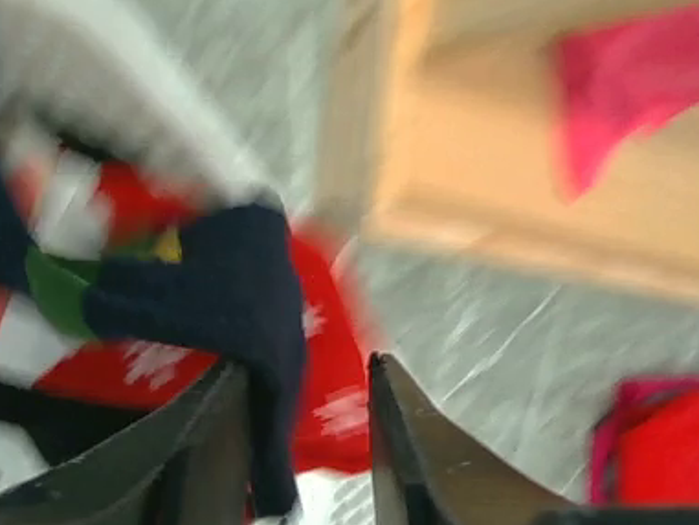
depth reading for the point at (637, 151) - 58.2 cm
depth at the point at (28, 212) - 24.0 cm
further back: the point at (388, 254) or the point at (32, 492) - the point at (388, 254)
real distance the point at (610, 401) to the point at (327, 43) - 38.1 cm
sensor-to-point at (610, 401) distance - 58.9 cm
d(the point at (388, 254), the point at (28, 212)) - 22.6 cm
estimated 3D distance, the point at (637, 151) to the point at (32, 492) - 58.4 cm
